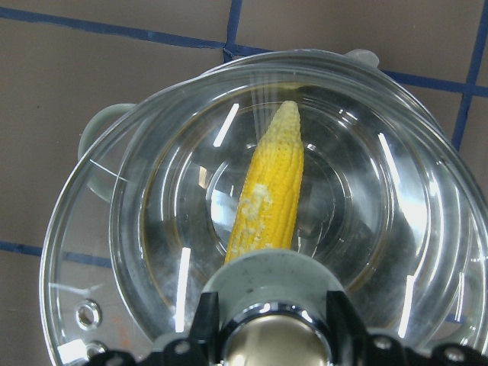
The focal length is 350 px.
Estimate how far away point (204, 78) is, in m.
0.173
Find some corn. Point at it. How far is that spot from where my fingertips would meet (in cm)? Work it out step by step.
Where the fingertips would meet: at (271, 310), depth ≈ 16.0 cm
Corn: at (268, 202), depth ≈ 27.3 cm
Forward = object depth - fingertip depth = 27.3 - 16.0 = 11.3 cm
Right of the fingertips ≈ 0.6 cm
Down from the fingertips ≈ -4.3 cm
Distance = sqrt(forward^2 + right^2 + down^2) = sqrt(11.3^2 + 0.6^2 + (-4.3)^2) = 12.1 cm
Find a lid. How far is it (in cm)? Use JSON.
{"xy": [142, 236], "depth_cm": 22.6}
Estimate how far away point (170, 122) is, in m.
0.191
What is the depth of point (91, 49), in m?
0.351
